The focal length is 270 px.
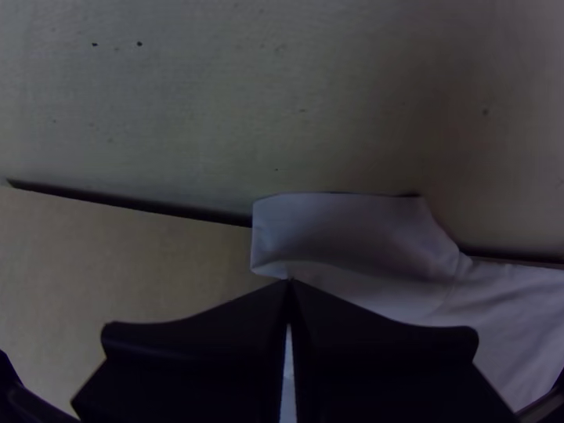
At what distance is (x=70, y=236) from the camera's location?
0.177 metres

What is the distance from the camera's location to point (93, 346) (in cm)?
14.4

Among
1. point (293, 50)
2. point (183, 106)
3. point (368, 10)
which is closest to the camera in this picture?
point (368, 10)

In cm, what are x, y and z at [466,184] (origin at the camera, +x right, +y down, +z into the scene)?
(14.4, -2.2, 17.6)

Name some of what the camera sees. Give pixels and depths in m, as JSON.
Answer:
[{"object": "t-shirt", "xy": [370, 235], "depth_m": 0.193}]

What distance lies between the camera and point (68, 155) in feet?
0.556

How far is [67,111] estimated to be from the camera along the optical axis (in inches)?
5.19

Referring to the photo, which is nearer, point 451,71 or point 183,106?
point 451,71

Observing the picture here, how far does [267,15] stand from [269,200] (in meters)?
0.135

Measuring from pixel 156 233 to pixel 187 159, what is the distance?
66 millimetres

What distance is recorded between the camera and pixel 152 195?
0.216 metres

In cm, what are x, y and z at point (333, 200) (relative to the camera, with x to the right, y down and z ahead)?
(3.7, -0.8, 19.6)

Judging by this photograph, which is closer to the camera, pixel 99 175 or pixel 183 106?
pixel 183 106

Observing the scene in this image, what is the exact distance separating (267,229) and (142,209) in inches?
4.72

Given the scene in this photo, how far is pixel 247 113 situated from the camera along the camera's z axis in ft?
0.470

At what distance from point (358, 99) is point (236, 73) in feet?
0.208

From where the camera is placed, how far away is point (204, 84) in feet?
0.415

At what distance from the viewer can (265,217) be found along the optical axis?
0.204m
